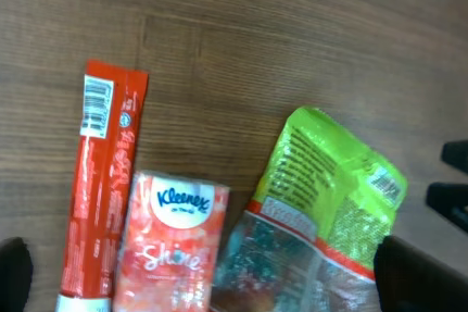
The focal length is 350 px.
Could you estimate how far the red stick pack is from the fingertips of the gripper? 129 mm.
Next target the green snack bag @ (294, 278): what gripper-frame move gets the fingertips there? 57 mm right, then 107 mm down, then 86 mm forward.
